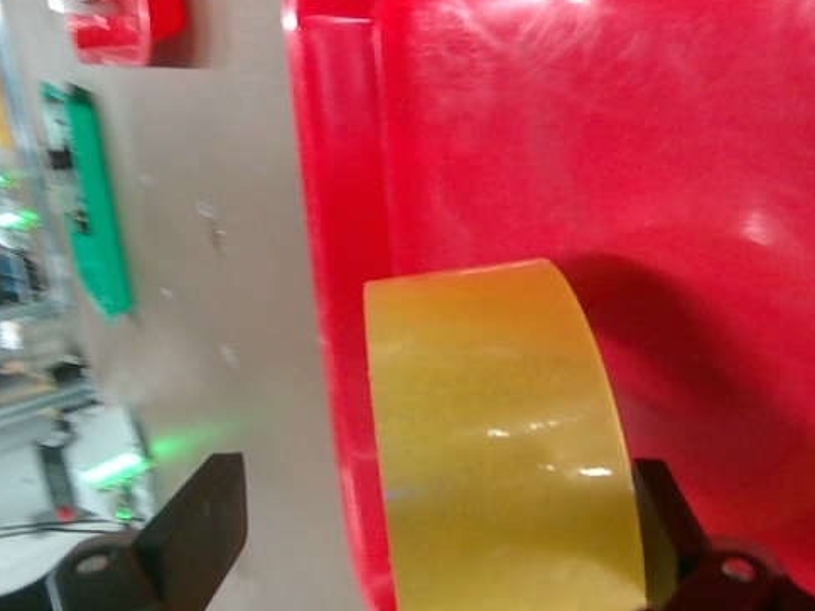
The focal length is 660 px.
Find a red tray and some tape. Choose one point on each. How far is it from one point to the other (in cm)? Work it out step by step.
Red tray: pixel (702, 68), depth ≈ 15.4 cm
Tape: pixel (507, 481), depth ≈ 12.9 cm
Gap in the image plane ≈ 10.0 cm
Depth gap = 15.4 - 12.9 = 2.5 cm
Straight-line distance = sqrt(gap in the image plane^2 + depth gap^2) = sqrt(10.0^2 + 2.5^2) = 10.3 cm
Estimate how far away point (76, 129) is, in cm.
84.2
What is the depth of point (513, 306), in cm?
15.4
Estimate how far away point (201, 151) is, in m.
0.499
